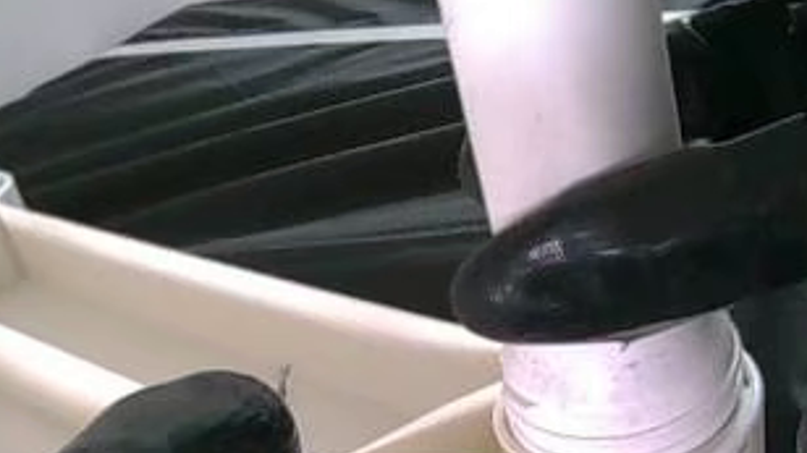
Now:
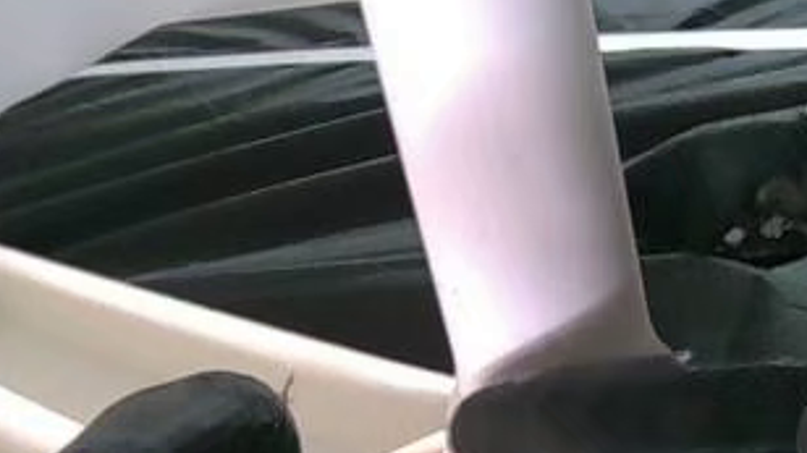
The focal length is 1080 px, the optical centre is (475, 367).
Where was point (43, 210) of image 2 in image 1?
[82, 184]
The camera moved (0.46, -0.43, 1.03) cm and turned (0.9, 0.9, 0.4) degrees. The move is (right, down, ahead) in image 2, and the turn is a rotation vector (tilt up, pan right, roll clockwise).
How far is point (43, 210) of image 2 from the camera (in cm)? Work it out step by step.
In image 1: (82, 184)
Lens distortion: small
Without the rotation = (82, 184) rotated by (-0.9, -0.9, -0.4) degrees = (62, 203)
Shift in x = 62 − 43 = 19 px
Pixels from centre = 62 − 475 = -413 px
Depth = (focal length × move right − pixels from centre × move ahead) / shift = (1080 × 0.46 − (-413) × 1.03) / 19 = (496.8 − (-425.39)) / 19 = 922.19 / 19 = 48.5 cm
